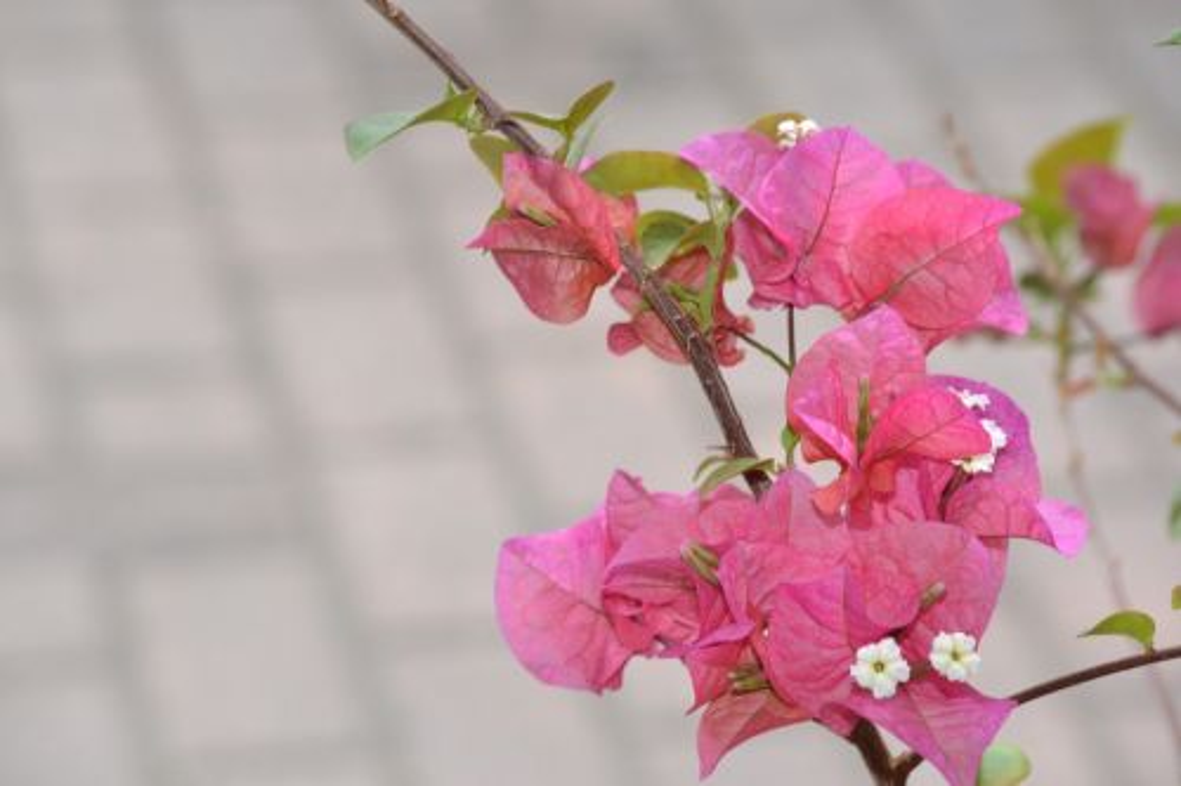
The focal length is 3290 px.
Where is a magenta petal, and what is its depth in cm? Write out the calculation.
Pixel: (825, 204)
Edges: (801, 303), (842, 128)
Apparent size = sqrt((842 - 801)**2 + (303 - 128)**2) = 180 px
Physical size ~ 3.9 cm
Distance from the camera = focal length * physical size / apparent size = 3290 * 3.9 / 180 = 71.3 cm
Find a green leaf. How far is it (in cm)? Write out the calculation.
Pixel: (407, 119)
Edges: (346, 142), (473, 102)
Apparent size = sqrt((473 - 346)**2 + (142 - 102)**2) = 133 px
Physical size ~ 2.9 cm
Distance from the camera = focal length * physical size / apparent size = 3290 * 2.9 / 133 = 71.7 cm
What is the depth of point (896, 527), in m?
0.674
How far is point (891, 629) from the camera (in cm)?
68.3
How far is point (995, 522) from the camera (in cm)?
69.7
